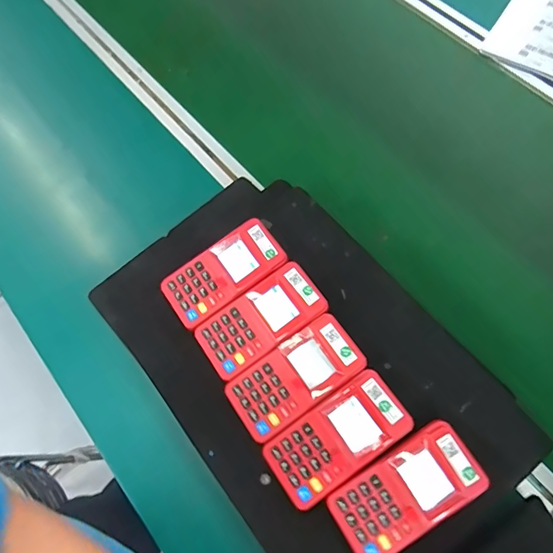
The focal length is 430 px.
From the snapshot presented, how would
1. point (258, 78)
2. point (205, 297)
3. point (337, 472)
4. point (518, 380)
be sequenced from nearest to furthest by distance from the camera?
point (337, 472) < point (205, 297) < point (518, 380) < point (258, 78)

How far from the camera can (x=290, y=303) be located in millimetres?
408

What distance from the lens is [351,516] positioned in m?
0.35

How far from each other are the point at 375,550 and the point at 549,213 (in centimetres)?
65.4

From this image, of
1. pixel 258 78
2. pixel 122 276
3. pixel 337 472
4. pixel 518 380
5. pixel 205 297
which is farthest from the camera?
pixel 258 78

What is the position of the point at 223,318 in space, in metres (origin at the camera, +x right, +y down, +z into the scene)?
(-0.051, 0.041, 0.414)

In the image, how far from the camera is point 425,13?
26.61 inches

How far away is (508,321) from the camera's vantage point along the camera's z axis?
0.78 meters

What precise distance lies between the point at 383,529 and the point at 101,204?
52.4cm

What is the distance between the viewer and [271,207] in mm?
488

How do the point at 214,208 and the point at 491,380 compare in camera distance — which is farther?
the point at 214,208

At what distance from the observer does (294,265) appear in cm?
42.1

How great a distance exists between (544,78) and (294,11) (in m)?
0.46

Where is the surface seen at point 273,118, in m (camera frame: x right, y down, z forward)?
(-0.006, -0.351, 0.948)

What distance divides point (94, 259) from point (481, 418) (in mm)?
524

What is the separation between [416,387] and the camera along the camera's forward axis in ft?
1.30

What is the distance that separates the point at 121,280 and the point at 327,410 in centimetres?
29.8

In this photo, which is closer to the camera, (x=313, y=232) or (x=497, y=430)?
(x=497, y=430)

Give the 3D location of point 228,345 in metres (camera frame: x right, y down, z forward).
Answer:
(-0.046, 0.065, 0.405)

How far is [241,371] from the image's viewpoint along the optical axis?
0.39 m

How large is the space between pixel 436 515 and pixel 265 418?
6.19 inches

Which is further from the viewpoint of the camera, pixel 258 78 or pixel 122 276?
pixel 258 78

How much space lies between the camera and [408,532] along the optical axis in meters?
0.34
